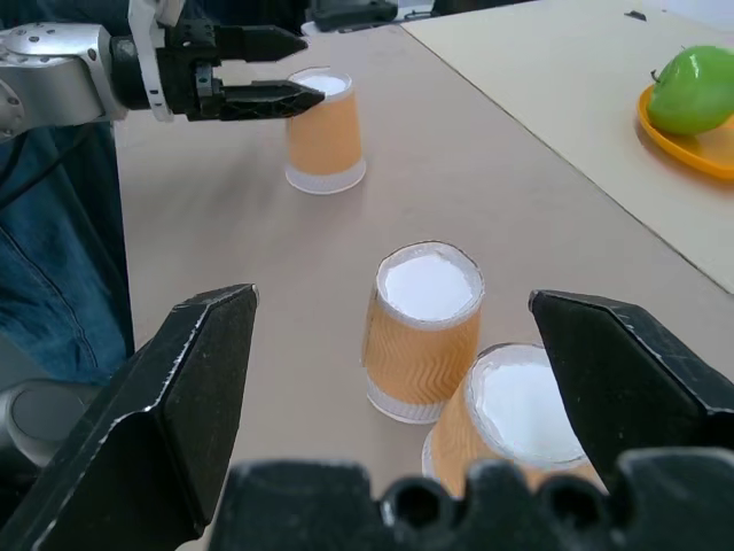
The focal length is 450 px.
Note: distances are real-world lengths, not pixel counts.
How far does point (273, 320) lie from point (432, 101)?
1.101 ft

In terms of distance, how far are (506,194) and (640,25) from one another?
0.488m

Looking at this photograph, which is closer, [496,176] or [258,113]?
[258,113]

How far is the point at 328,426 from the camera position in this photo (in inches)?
9.94

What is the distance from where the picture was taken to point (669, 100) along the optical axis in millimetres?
427

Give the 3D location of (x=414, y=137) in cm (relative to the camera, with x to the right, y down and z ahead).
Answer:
(5.4, -13.7, 45.9)

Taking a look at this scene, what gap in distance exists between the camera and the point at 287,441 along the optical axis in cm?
24.7

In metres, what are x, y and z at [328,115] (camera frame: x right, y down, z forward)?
(-0.025, -0.123, 0.354)

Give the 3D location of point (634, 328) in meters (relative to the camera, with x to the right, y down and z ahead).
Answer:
(0.043, 0.009, 0.070)

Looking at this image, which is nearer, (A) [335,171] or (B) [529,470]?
(B) [529,470]

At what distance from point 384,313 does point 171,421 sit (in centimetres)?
16.0

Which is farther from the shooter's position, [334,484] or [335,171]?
[335,171]

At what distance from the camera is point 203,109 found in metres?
0.318

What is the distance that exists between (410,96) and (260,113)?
0.244 meters

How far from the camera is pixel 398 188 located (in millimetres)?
401

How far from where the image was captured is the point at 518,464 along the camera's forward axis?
0.158 meters

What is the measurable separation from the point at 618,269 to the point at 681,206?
10.8 cm

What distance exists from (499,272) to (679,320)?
0.120m

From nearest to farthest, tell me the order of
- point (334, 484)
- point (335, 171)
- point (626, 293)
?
point (334, 484) → point (626, 293) → point (335, 171)

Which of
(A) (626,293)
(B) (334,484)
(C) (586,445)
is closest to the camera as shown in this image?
(B) (334,484)

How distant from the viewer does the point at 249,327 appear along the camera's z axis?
9.6cm

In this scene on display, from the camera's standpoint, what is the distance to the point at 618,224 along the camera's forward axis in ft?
1.203

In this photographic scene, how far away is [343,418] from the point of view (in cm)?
25.6
